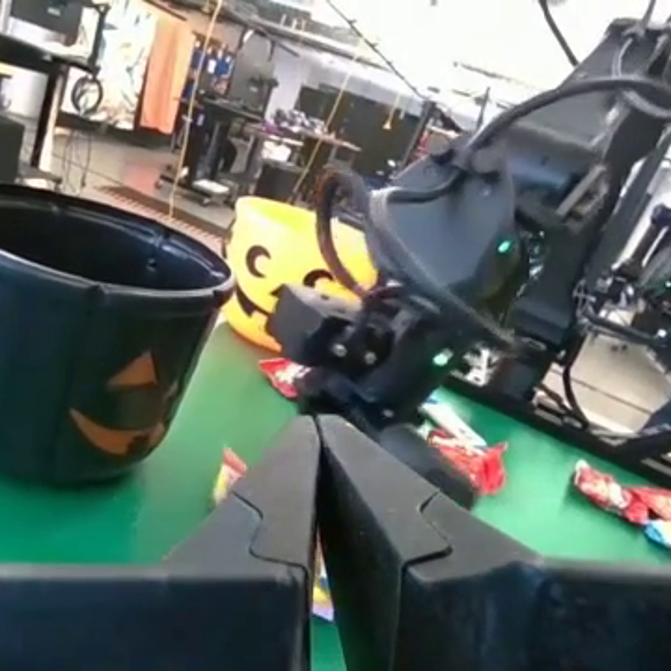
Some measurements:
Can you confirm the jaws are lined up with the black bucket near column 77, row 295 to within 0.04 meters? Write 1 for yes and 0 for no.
0
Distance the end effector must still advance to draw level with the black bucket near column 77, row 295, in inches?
6.4
